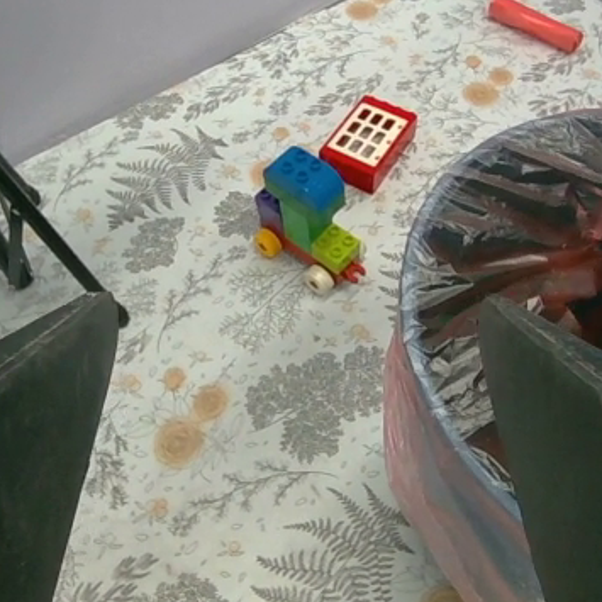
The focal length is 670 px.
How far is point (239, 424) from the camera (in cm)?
54.5
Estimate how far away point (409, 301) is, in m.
0.29
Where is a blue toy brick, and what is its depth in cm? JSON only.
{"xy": [304, 180], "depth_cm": 52.8}
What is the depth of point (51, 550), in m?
0.11
